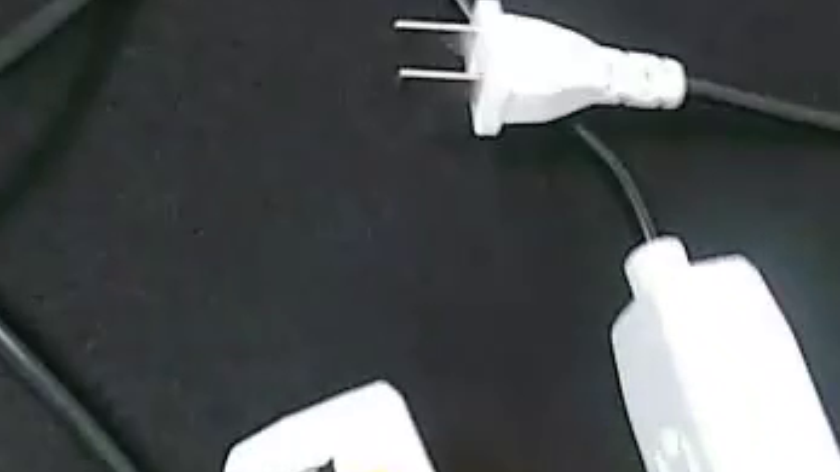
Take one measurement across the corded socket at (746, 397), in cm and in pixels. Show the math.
Physical size ≈ 3.0 cm
Endpoints: (634, 437), (810, 376)
Size in pixels = √((810 − 634)² + (437 − 376)²) = 186 px
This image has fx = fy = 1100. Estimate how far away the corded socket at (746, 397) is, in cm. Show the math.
Depth = focal length × physical size ÷ size in pixels = 1100 × 3.0 ÷ 186 = 17.7 cm
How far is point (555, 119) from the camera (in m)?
0.204
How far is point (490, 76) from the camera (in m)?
0.188
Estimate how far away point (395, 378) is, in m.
0.188
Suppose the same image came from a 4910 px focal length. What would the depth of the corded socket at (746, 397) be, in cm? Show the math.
Depth = focal length × physical size ÷ size in pixels = 4910 × 3.0 ÷ 186 = 79.2 cm
